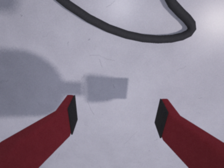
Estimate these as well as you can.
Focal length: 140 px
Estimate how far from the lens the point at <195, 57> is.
Roughly 12.5 cm.
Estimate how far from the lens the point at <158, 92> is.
Roughly 14.2 cm.
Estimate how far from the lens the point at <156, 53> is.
Roughly 12.4 cm.
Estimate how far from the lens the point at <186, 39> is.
Roughly 11.8 cm.
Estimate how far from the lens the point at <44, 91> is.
Roughly 14.4 cm.
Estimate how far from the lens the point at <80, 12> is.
Roughly 10.4 cm.
